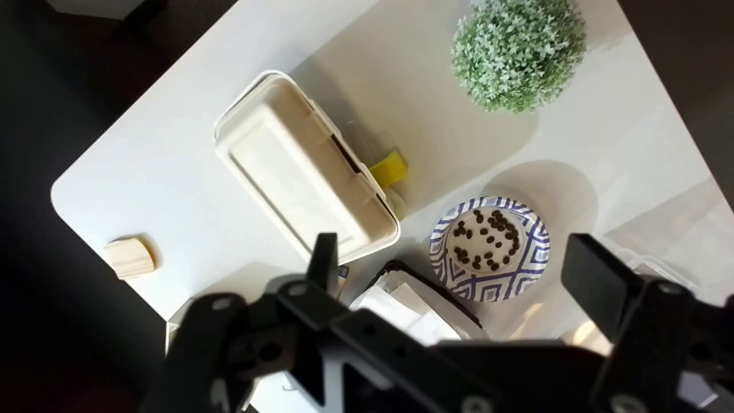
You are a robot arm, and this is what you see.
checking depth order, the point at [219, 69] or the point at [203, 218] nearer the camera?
Of the point at [219, 69] and the point at [203, 218], the shallower in depth is the point at [219, 69].
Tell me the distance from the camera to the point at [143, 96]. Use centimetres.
Relative to the camera, the point at [143, 96] sits at a depth of 56.2 cm.
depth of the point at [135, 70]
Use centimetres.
Looking through the camera, the point at [135, 70] is about 108.8 cm away.
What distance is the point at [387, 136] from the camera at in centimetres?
Seen from the camera, the point at [387, 136] lies at a depth of 54.2 cm.
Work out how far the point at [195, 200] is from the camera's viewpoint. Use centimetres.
In this image, the depth of the point at [195, 200] is roughly 61.0 cm.
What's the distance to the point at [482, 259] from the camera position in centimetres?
The camera is separated from the point at [482, 259] by 58.2 cm.
